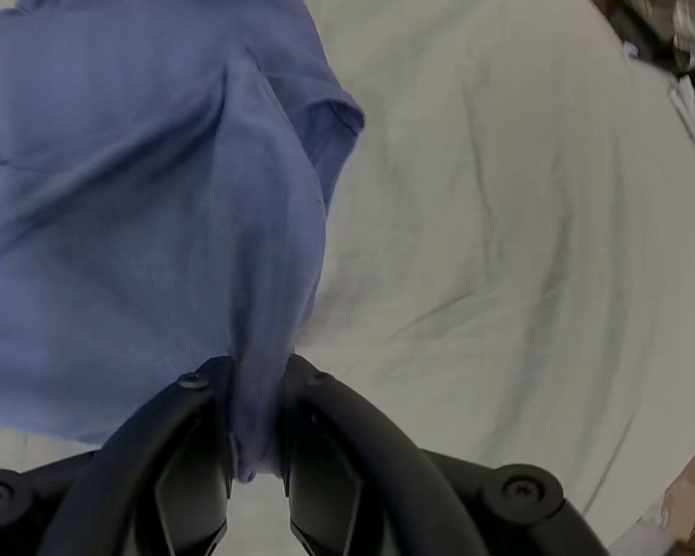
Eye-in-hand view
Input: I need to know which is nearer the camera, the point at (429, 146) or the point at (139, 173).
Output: the point at (139, 173)
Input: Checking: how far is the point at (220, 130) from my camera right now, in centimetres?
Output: 13.9 cm
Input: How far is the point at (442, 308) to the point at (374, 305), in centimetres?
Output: 3.4 cm
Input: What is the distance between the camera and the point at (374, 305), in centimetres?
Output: 15.1 cm
